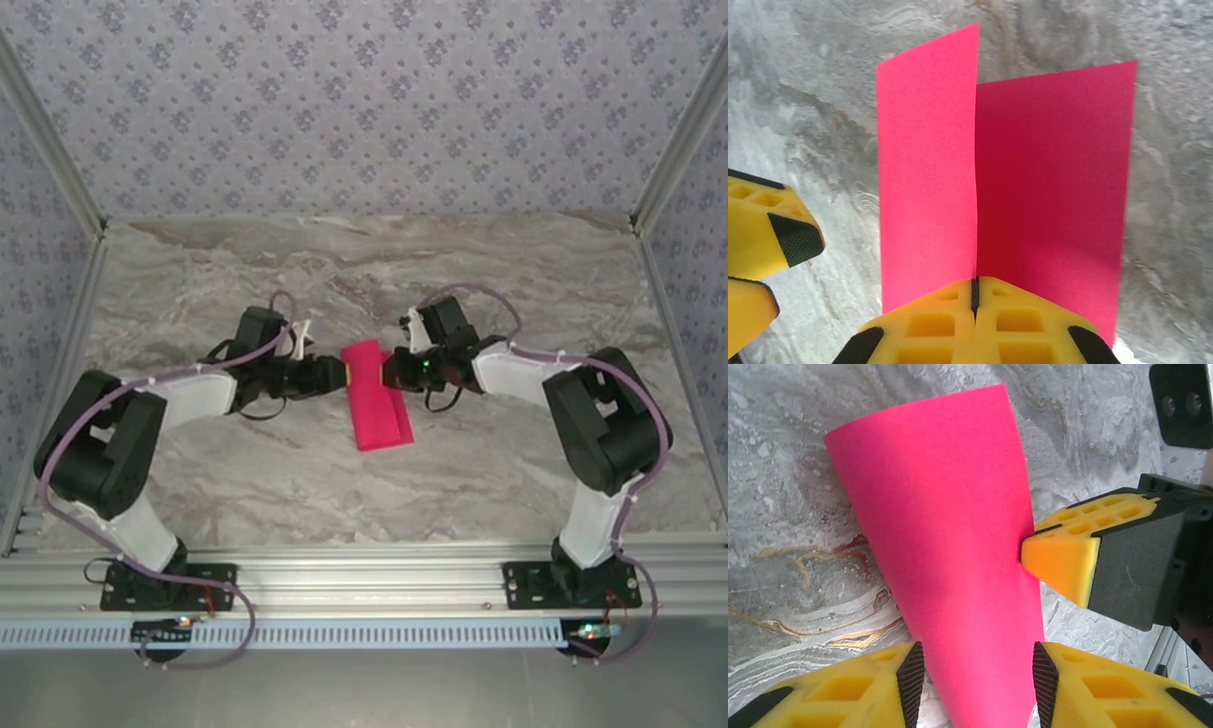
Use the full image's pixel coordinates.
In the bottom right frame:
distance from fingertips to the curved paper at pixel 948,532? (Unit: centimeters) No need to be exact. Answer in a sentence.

Distance from the claw tips to the curved paper at pixel 948,532 is estimated at 5 centimeters.

